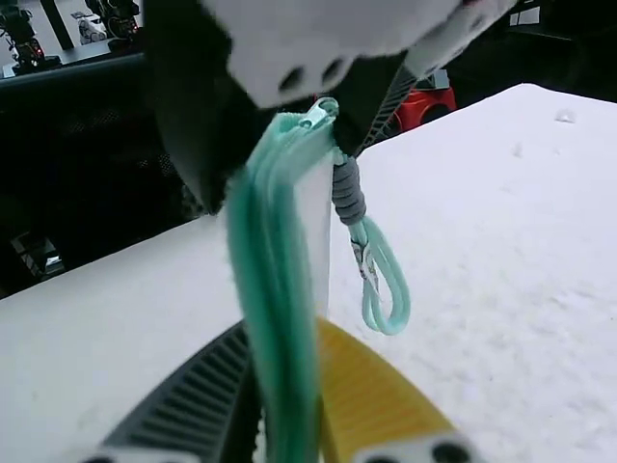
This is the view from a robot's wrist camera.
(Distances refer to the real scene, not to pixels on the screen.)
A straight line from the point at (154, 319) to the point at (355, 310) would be 169 mm long.
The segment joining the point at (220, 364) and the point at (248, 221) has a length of 34 mm.
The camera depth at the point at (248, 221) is 104 mm.
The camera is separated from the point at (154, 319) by 371 mm.
